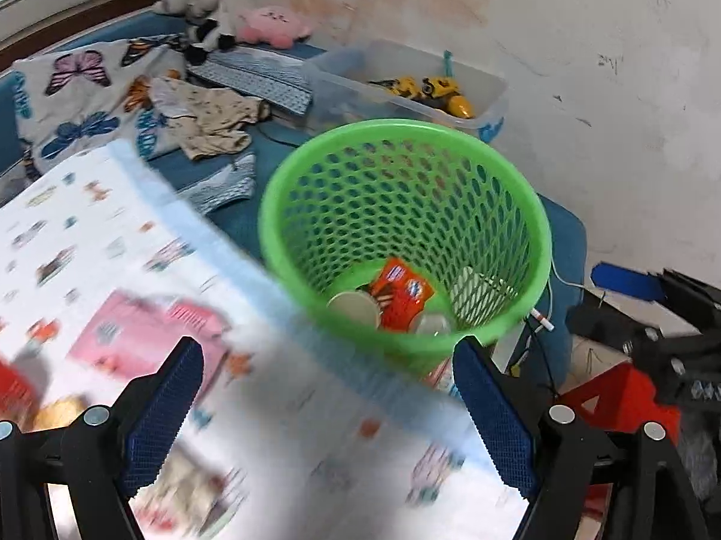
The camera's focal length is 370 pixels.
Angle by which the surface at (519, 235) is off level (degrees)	85 deg
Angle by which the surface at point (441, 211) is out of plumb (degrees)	0 deg
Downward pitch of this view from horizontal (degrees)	52 deg
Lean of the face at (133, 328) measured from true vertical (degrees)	81 deg
